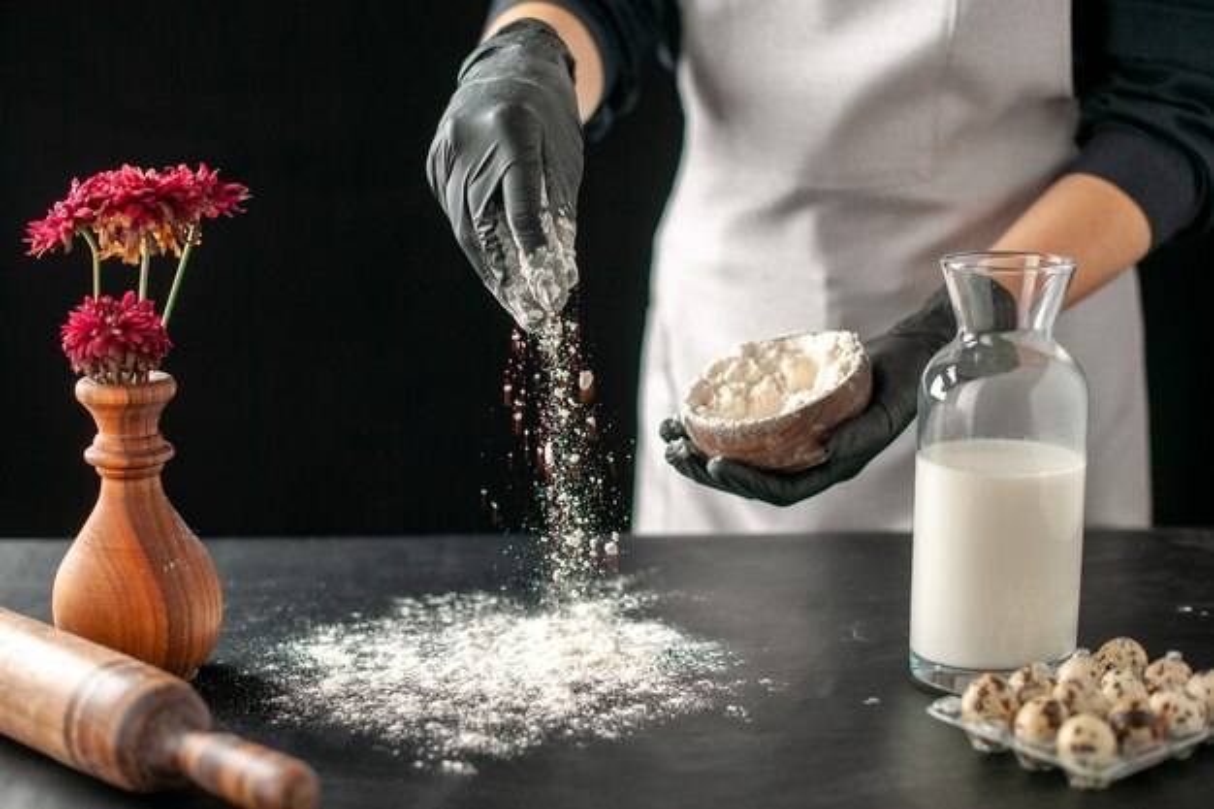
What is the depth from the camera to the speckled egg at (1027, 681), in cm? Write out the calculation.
Opposite edges: (1010, 689), (1053, 671)
Actual span parallel to the image plane ≈ 3.1 cm
Span in pixels = √((1053 - 1010)² + (689 - 671)²) = 47 px
Focal length ≈ 1570 px
Depth = focal length × actual span / span in pixels = 1570 × 3.1 / 47 = 103.6 cm
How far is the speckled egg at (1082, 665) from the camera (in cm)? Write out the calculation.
Opposite edges: (1055, 671), (1104, 670)
Actual span parallel to the image plane ≈ 3.4 cm
Span in pixels = √((1104 - 1055)² + (671 - 670)²) = 49 px
Depth = focal length × actual span / span in pixels = 1570 × 3.4 / 49 = 108.9 cm
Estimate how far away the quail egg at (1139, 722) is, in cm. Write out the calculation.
Opposite edges: (1124, 698), (1145, 749)
Actual span parallel to the image plane ≈ 3.6 cm
Span in pixels = √((1145 - 1124)² + (749 - 698)²) = 55 px
Depth = focal length × actual span / span in pixels = 1570 × 3.6 / 55 = 102.8 cm
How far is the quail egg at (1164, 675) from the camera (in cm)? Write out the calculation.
Opposite edges: (1145, 687), (1188, 663)
Actual span parallel to the image plane ≈ 3.4 cm
Span in pixels = √((1188 - 1145)² + (687 - 663)²) = 49 px
Depth = focal length × actual span / span in pixels = 1570 × 3.4 / 49 = 108.9 cm
